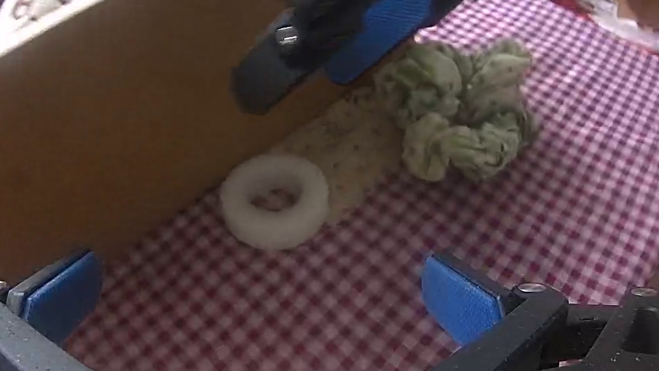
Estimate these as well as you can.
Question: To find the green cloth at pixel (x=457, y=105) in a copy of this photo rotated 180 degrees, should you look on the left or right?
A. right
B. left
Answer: B

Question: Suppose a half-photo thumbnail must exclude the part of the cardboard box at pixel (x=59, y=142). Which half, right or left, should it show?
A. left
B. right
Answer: B

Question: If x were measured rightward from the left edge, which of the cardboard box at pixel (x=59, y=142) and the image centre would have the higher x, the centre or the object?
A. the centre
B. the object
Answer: A

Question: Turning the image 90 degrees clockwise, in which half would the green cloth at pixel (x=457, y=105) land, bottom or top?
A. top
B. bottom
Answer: B

